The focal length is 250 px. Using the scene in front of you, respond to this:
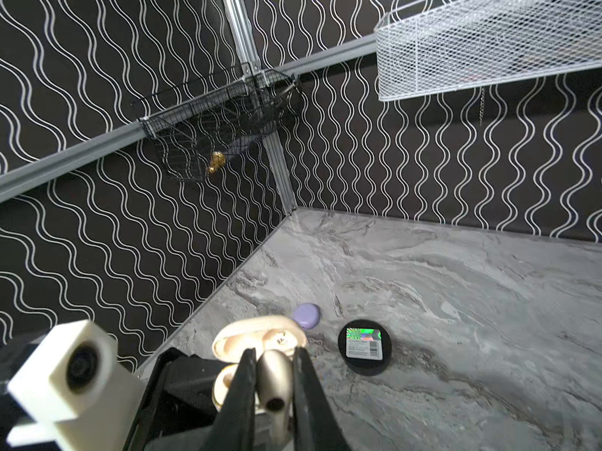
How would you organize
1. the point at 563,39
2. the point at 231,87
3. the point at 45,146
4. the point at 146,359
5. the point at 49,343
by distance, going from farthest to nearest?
the point at 231,87
the point at 146,359
the point at 45,146
the point at 563,39
the point at 49,343

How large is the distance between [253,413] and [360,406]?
1.207 ft

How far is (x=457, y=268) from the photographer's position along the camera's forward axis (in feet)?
1.74

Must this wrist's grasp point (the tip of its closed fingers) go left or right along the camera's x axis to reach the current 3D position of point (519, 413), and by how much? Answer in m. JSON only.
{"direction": "right", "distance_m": 0.272}

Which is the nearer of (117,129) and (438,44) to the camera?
(438,44)

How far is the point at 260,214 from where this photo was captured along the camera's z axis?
32.19 inches

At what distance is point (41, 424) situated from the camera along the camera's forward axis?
0.10 metres

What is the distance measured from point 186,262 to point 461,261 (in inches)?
24.15

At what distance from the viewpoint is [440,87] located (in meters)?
0.41

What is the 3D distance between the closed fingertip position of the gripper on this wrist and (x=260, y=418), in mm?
46

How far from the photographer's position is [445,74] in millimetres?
404

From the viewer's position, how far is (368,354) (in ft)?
1.33

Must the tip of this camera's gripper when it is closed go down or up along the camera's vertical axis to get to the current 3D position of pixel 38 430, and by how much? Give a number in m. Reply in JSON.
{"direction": "down", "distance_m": 0.036}

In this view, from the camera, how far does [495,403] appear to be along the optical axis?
351 mm

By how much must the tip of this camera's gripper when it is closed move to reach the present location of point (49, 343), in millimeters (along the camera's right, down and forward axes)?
(-108, 3, 11)

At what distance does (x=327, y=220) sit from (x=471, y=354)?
450mm

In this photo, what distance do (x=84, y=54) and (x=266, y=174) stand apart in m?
0.52

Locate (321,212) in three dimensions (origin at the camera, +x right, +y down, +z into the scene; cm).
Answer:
(5.8, -3.8, 80.2)

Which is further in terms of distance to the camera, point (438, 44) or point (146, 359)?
point (146, 359)

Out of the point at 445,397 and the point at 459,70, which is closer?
the point at 445,397

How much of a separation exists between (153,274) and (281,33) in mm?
630

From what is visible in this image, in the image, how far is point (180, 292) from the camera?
60.6 cm

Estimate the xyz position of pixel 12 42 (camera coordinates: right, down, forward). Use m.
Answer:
(-0.419, -0.248, 0.318)

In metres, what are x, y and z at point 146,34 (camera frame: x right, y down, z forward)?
(-0.309, -0.357, 0.467)

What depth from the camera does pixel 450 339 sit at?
425 mm

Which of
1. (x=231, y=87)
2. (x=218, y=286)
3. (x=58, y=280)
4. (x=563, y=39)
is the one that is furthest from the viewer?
(x=218, y=286)

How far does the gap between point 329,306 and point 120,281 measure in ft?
1.42
